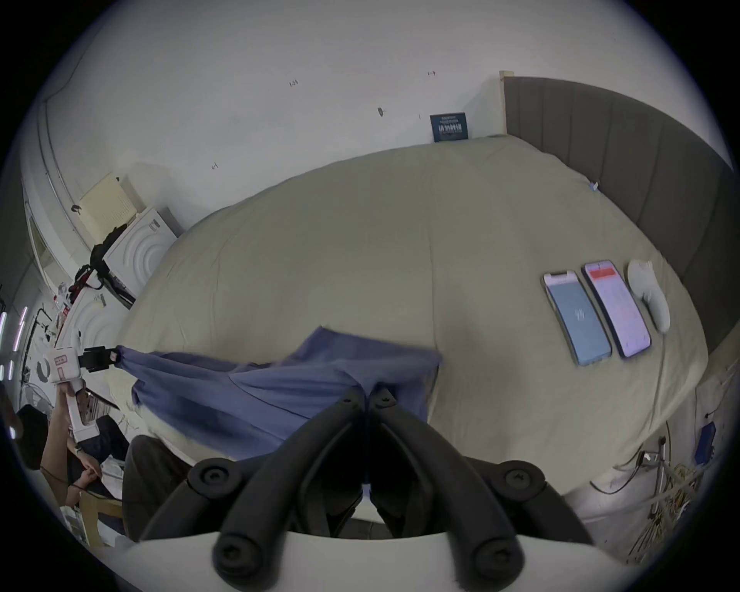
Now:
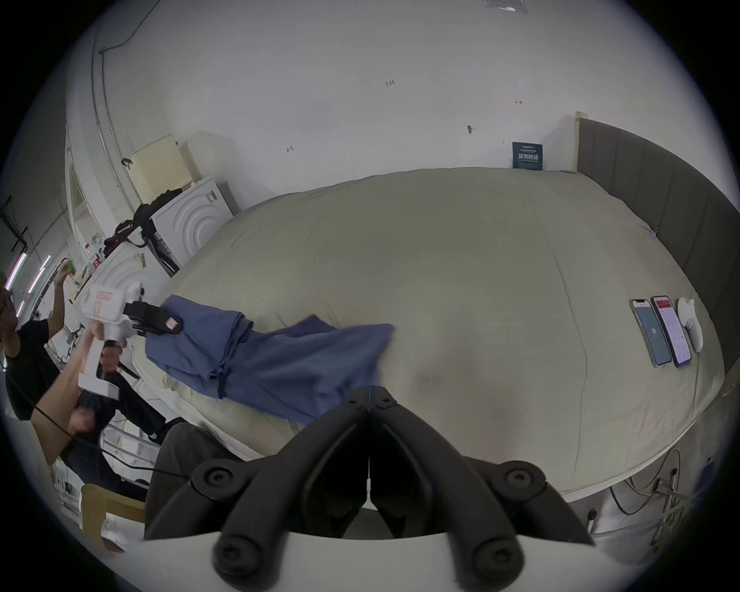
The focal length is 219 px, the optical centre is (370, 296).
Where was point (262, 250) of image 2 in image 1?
[186, 276]
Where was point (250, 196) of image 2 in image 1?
[190, 216]
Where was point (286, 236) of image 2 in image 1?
[204, 260]
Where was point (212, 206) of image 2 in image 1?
[156, 234]
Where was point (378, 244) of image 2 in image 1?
[260, 258]
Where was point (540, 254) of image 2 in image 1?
[413, 238]
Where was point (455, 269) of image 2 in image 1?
[312, 274]
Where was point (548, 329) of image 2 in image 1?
[393, 332]
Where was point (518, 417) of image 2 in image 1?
hidden
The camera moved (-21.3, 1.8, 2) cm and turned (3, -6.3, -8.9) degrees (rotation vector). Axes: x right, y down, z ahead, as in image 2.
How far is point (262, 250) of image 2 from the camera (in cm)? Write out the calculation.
Same point in image 1: (186, 276)
Lens distortion: too large to triangulate
Depth ≈ 64.8 cm
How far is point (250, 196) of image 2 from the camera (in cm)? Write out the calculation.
Same point in image 1: (190, 216)
Lens distortion: too large to triangulate
Depth ≈ 132.6 cm
